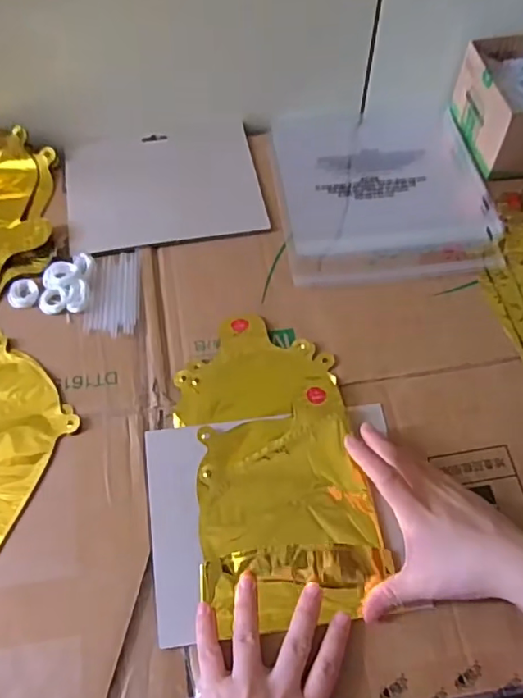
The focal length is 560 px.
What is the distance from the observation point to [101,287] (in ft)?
1.743

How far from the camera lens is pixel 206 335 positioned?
1.660 ft

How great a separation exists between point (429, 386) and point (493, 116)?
0.299 meters

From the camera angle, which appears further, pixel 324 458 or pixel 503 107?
pixel 503 107

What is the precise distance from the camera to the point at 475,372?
0.476 m

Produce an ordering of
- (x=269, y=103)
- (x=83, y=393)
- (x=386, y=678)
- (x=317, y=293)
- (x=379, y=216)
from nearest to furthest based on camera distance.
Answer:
(x=386, y=678) < (x=83, y=393) < (x=317, y=293) < (x=379, y=216) < (x=269, y=103)

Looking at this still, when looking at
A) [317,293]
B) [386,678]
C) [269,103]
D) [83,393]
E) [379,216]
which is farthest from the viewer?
[269,103]

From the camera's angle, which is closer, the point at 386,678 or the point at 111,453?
the point at 386,678

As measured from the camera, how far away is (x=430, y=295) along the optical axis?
1.714 feet

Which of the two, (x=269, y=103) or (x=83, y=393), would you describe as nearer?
(x=83, y=393)

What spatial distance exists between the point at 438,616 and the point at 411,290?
28.6cm

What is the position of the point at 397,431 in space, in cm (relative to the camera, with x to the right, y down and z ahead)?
(11.2, 7.0, 45.2)

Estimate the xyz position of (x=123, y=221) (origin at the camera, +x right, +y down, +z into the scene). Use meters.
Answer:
(-0.137, -0.121, 0.586)

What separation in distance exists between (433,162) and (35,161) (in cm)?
42.1

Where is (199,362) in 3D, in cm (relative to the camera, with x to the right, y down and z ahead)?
(-5.3, 1.4, 48.5)

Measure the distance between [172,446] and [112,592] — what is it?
0.118 m

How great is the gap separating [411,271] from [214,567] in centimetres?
33.1

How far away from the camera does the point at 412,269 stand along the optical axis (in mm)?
548

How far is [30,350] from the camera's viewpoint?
0.499 metres

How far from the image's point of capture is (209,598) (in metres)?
0.376

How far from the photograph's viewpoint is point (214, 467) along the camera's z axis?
42.7 centimetres

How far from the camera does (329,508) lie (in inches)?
16.17

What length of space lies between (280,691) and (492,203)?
50.2cm
